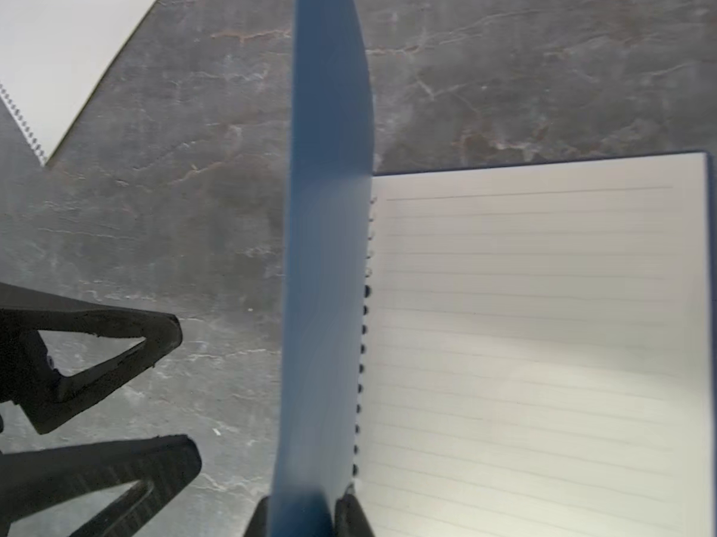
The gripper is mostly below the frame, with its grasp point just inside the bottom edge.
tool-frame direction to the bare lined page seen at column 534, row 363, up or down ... down
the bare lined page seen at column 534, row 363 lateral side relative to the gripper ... right
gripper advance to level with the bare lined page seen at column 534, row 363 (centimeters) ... 8.4
